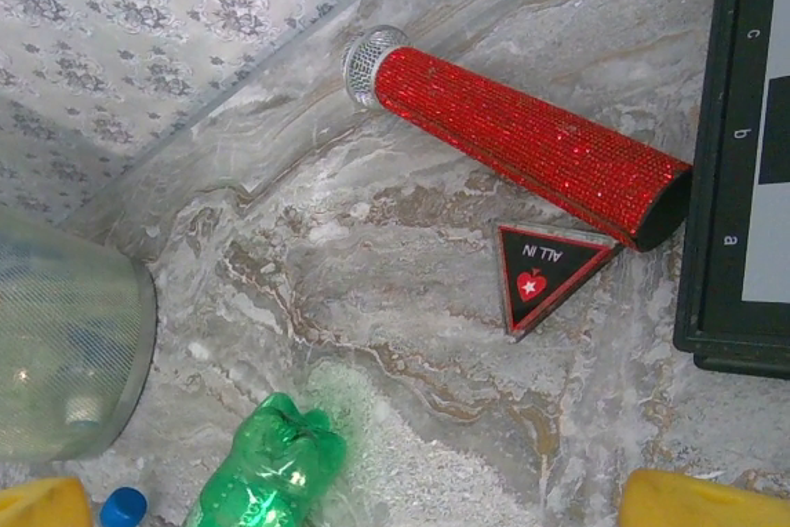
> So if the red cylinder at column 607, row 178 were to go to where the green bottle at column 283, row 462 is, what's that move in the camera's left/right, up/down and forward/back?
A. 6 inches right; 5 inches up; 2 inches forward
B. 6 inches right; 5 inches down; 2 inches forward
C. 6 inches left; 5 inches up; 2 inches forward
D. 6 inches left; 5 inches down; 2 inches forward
D
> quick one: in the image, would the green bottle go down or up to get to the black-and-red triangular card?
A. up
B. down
A
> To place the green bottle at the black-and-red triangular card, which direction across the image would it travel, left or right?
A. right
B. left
A
